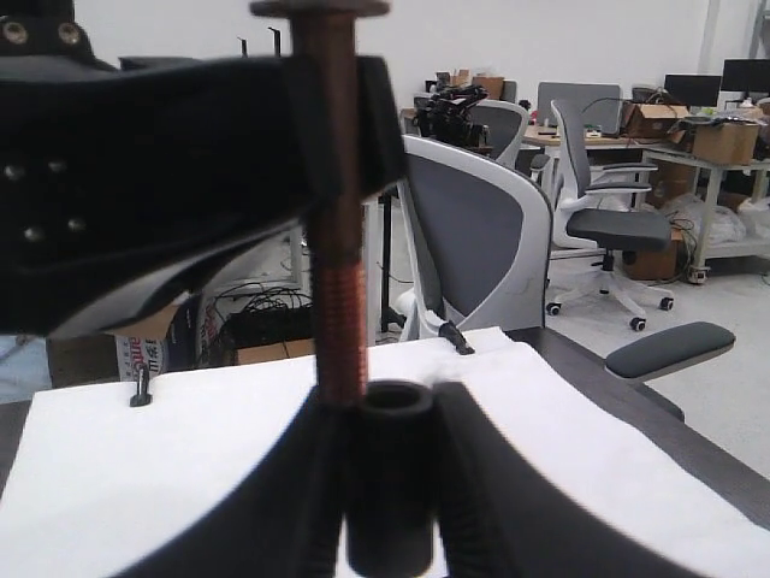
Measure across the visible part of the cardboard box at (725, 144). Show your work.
Physical size ≈ 21.0 cm
Edges: (724, 164), (727, 123)
Apparent size = sqrt((727 - 724)^2 + (164 - 123)^2) = 41 px
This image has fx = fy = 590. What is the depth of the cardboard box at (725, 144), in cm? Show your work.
Depth = focal length * physical size / apparent size = 590 * 21.0 / 41 = 302.2 cm
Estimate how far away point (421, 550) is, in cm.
10.7
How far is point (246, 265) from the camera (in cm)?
13.9
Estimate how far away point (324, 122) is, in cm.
9.0
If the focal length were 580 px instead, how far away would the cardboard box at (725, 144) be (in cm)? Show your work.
Depth = focal length * physical size / apparent size = 580 * 21.0 / 41 = 297.1 cm
